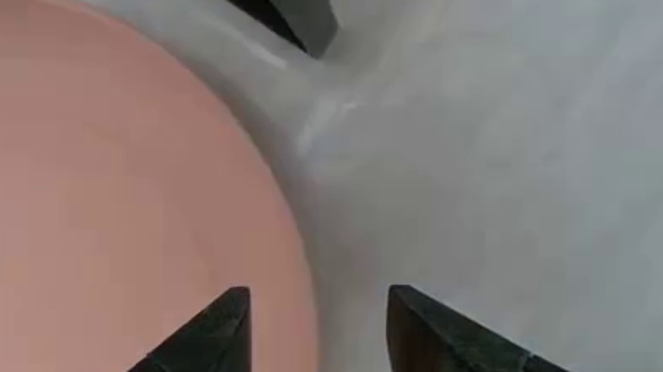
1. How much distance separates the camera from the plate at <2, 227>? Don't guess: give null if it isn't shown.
18.8 centimeters, roughly.
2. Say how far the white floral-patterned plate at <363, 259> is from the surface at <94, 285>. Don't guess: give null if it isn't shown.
null
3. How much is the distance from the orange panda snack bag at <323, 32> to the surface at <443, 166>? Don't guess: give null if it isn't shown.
null
